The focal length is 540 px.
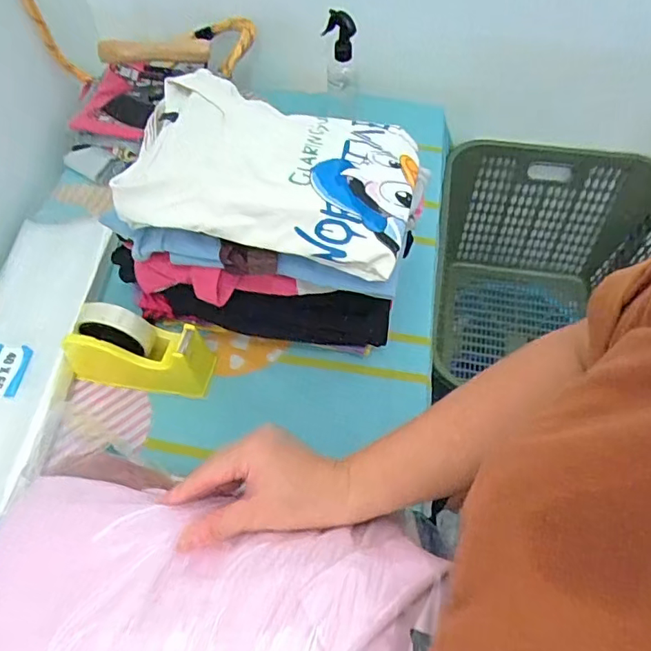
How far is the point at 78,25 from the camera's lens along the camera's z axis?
3.219 feet

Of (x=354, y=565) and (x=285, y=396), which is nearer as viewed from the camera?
(x=354, y=565)

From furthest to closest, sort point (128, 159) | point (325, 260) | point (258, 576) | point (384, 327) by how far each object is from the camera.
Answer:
1. point (128, 159)
2. point (384, 327)
3. point (325, 260)
4. point (258, 576)

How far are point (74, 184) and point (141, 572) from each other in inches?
26.41

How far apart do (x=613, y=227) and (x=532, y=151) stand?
0.267 m

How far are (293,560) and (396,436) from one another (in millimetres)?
111

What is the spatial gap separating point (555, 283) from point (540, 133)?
36.8 cm

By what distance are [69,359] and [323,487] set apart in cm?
39.2

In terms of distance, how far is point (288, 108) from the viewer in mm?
1005

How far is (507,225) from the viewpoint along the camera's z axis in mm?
1178

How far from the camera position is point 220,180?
1.782 ft

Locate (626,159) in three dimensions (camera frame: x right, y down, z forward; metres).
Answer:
(0.589, -0.324, 1.046)

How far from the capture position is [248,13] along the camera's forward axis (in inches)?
32.60

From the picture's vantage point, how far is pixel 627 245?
1162mm

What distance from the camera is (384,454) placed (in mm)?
385

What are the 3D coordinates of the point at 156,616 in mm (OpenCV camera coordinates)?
(-105, 181, 336)

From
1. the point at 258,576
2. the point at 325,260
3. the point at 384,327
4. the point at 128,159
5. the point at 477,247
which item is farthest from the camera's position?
the point at 477,247

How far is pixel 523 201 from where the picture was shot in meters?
1.130

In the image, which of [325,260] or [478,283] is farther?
[478,283]

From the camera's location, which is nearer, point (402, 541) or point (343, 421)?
point (402, 541)

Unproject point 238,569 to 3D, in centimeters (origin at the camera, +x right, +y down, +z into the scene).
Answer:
(-5.6, 15.7, 34.5)

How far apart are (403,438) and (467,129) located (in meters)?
0.795

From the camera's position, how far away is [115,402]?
64.0 cm
